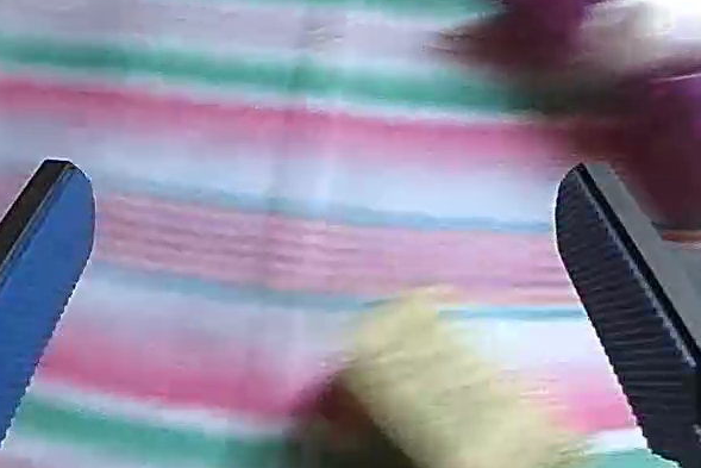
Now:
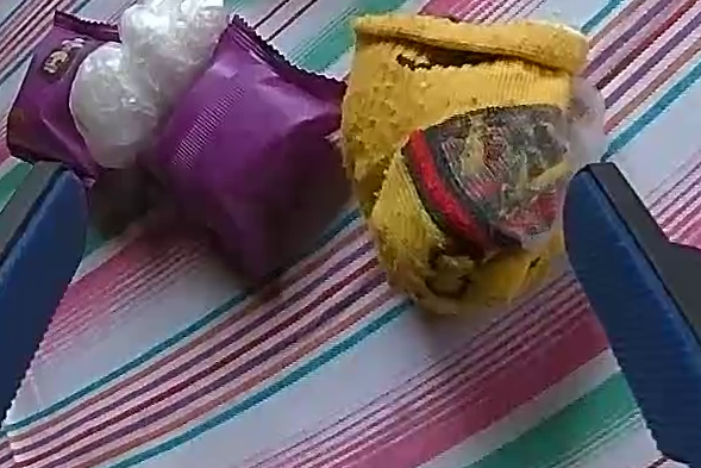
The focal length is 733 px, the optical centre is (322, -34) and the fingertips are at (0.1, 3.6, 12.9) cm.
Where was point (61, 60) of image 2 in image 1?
out of view
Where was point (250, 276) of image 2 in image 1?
[671, 215]
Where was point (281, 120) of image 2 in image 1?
out of view
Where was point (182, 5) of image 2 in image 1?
out of view
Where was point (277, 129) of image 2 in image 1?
out of view
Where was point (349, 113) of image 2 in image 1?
out of view
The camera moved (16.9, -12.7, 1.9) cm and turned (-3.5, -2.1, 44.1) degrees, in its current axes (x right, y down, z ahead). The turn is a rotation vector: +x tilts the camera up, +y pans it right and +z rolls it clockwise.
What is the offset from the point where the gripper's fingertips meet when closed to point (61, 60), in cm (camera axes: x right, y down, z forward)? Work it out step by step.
In image 1: out of view, so can't triangulate
Depth by eye ≈ 25.4 cm
Right of the camera ≈ -9.5 cm
Down from the camera ≈ 3.4 cm
Offset = (right, down, depth) - fingertips = (-9.5, 3.4, 25.4) - (0.1, 3.6, 12.9) = (-9.6, -0.2, 12.5) cm
Between the fingers? no
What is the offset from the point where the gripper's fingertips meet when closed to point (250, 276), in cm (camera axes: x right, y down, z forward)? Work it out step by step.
In image 1: (671, 215)
Lens distortion: too large to triangulate
Depth by eye ≈ 20.4 cm
Right of the camera ≈ -2.2 cm
Down from the camera ≈ 9.3 cm
Offset = (right, down, depth) - fingertips = (-2.2, 9.3, 20.4) - (0.1, 3.6, 12.9) = (-2.3, 5.7, 7.5) cm
Between the fingers? no
